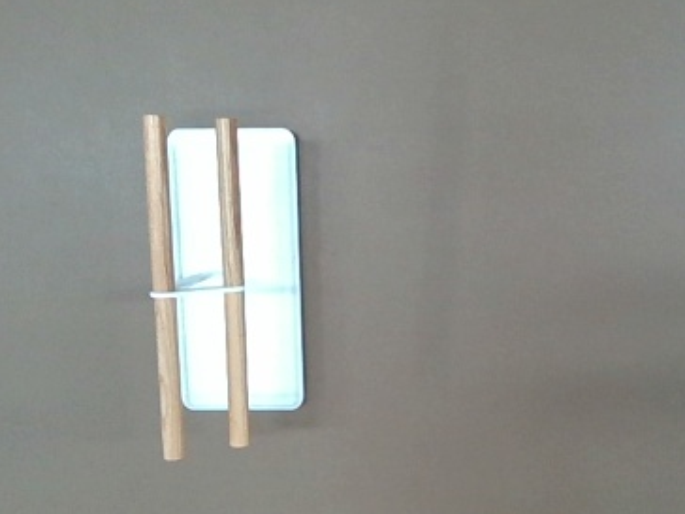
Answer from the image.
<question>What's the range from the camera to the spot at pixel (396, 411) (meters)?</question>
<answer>0.641 meters</answer>
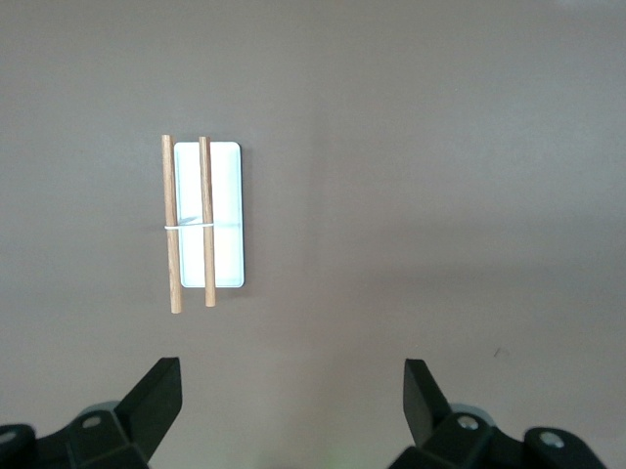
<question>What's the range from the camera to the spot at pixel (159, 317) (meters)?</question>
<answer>0.658 meters</answer>
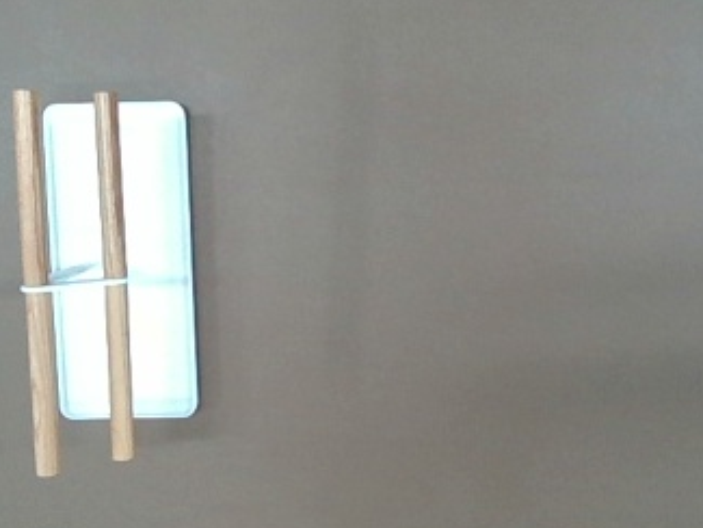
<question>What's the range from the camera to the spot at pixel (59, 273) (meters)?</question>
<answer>0.626 meters</answer>
